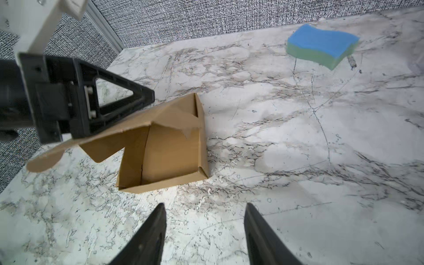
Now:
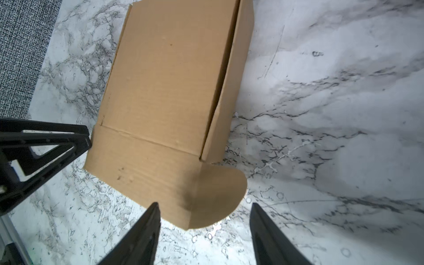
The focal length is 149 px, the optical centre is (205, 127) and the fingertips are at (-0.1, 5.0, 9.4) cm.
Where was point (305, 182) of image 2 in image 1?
[250, 168]
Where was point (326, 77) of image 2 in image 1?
[258, 120]
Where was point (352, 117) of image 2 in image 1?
[268, 137]
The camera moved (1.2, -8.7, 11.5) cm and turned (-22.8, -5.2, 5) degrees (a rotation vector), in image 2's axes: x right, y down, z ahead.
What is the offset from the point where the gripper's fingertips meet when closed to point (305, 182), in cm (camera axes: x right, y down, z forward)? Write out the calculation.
Match in image 1: (250, 168)
Lens distortion: small
Without the rotation = (250, 168) rotated by (22.8, 5.2, -5) degrees = (265, 103)
Parallax in y = 103 - 182 = -79 px
Pixels from centre = 103 - 127 = -24 px
Depth = (focal length * move down - pixels from centre * move ahead) / parallax = (149 * (-8.7) - (-24) * 11.5) / (-79) = (-1296.3 - (-276)) / (-79) = -1020.3 / (-79) = 12.9 cm
Right of the camera ~ 8.7 cm
Down from the camera ~ 4.5 cm
Offset = (right, down, depth) - fingertips = (8.7, 4.5, 12.9) - (-0.1, 5.0, 9.4) = (8.8, -0.5, 3.5) cm
Between the fingers? no
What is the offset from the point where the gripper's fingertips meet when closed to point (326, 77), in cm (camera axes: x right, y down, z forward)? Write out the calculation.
Match in image 1: (258, 120)
Lens distortion: small
Without the rotation = (258, 120) rotated by (22.8, 5.2, -5) degrees = (277, 48)
Parallax in x = 277 - 326 = -49 px
Pixels from centre = 277 - 205 = 72 px
Depth = (focal length * move right - pixels from centre * move ahead) / parallax = (149 * 1.2 - 72 * 11.5) / (-49) = (178.8 - 828) / (-49) = -649.2 / (-49) = 13.2 cm
Right of the camera ~ 10.7 cm
Down from the camera ~ -4.2 cm
Offset = (right, down, depth) - fingertips = (10.7, -4.2, 13.2) - (-0.1, 5.0, 9.4) = (10.8, -9.2, 3.8) cm
Between the fingers? no
